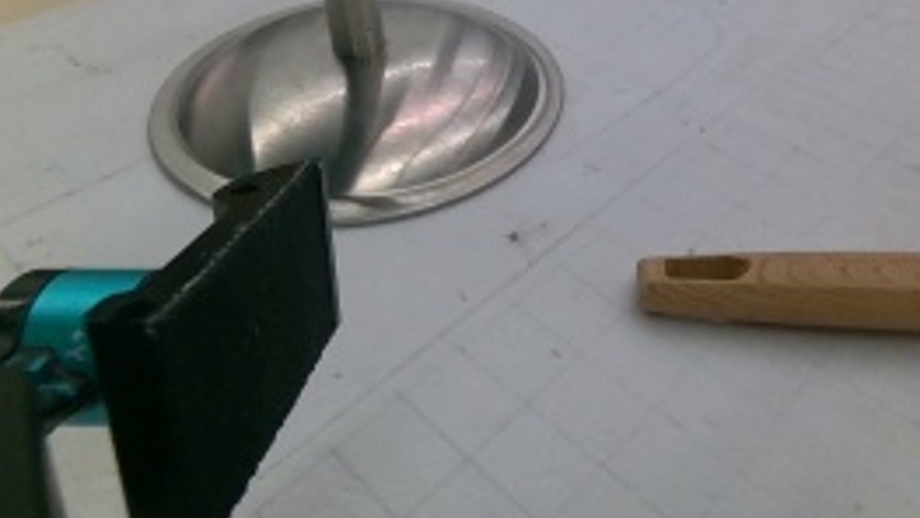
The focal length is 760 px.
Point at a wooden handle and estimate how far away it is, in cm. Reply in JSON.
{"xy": [862, 292], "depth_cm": 19.9}
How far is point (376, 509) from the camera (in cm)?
16.4
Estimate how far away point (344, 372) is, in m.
0.190
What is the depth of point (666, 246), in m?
0.231
